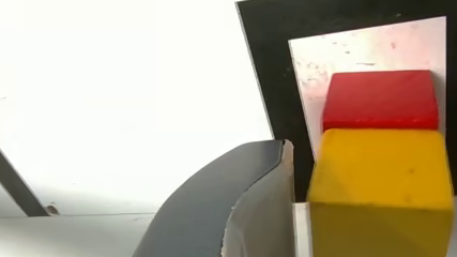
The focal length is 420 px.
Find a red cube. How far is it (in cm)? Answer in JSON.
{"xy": [396, 99], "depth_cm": 15.2}
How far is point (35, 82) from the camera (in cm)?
21.1
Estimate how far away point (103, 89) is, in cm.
20.5
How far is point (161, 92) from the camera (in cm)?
20.0
